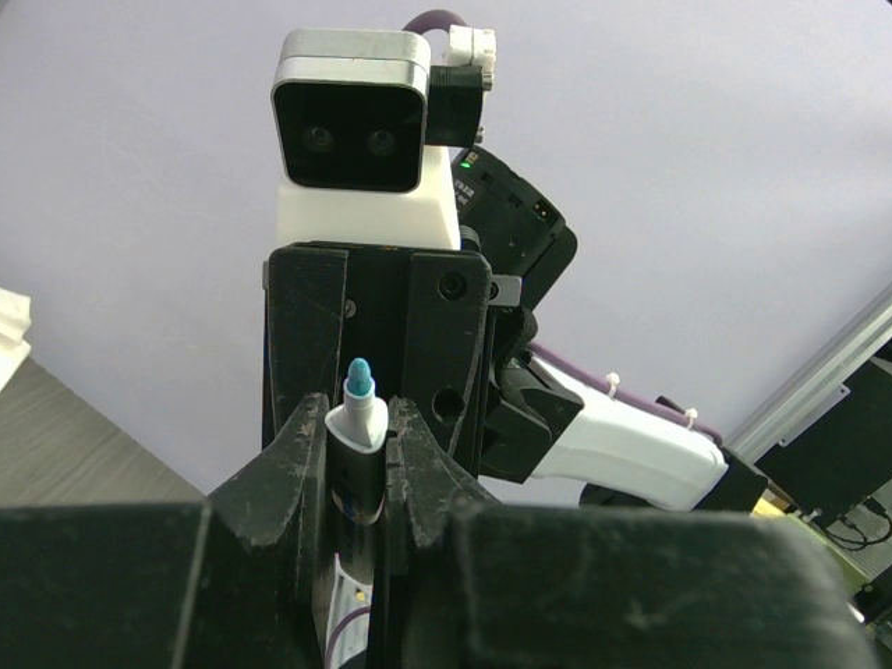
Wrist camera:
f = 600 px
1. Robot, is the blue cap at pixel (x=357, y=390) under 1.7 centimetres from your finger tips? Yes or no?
No.
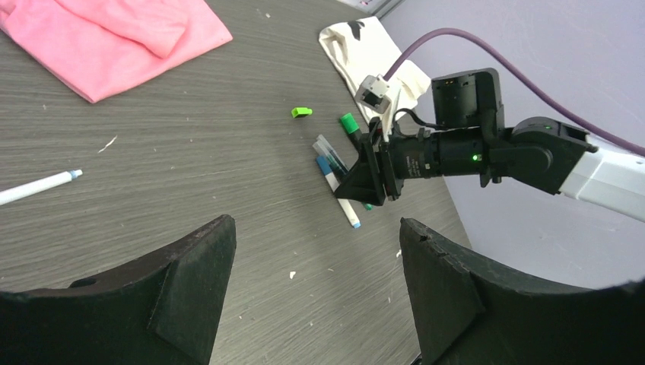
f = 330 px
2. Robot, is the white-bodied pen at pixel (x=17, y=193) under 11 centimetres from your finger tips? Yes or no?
No.
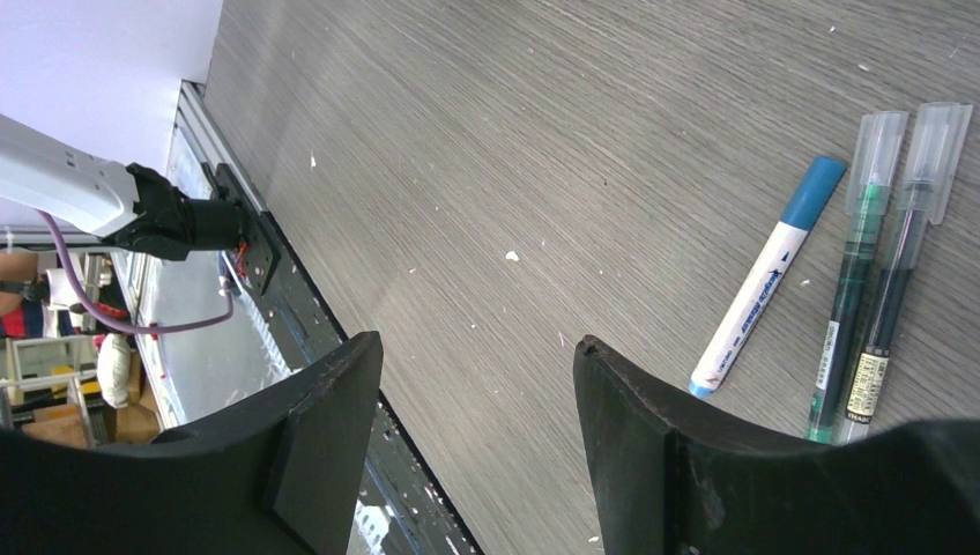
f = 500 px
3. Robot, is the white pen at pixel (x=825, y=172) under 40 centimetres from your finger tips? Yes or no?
Yes.
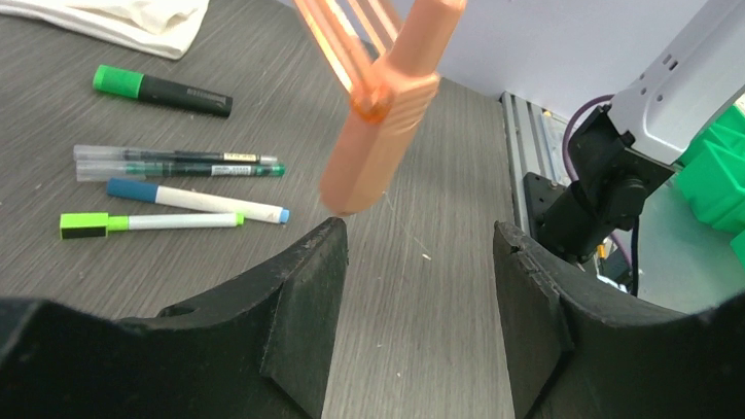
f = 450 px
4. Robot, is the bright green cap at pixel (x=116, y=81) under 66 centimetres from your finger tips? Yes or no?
Yes.
